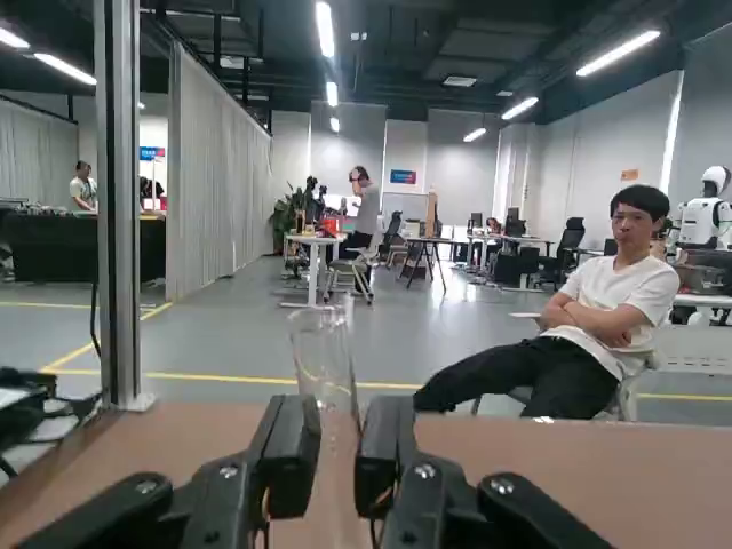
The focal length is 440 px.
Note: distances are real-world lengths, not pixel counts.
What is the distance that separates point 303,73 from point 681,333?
20.770ft

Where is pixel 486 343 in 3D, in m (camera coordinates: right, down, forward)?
(1.008, 0.555, 3.805)

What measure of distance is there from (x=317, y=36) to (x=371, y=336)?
14.008ft

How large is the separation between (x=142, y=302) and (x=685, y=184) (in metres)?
5.886

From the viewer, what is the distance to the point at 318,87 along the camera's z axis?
688.4cm

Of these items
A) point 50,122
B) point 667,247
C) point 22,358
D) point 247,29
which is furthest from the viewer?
point 50,122

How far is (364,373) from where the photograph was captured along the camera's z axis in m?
2.999

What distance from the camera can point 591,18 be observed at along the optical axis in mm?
4779

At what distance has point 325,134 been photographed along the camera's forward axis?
22.794 ft

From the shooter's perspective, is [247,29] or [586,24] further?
[247,29]

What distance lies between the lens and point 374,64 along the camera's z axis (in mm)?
6602

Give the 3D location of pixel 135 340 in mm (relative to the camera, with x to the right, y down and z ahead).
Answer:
(-335, 88, 630)

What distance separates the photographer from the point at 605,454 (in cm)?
57.8

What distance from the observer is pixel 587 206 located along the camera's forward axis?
6248 mm

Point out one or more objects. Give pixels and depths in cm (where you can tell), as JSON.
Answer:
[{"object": "seated person", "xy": [579, 343], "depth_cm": 156.8}, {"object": "test tube", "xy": [321, 359]}]

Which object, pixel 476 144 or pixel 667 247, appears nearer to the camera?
pixel 667 247

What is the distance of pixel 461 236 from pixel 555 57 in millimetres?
2738

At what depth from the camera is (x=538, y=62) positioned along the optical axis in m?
5.820
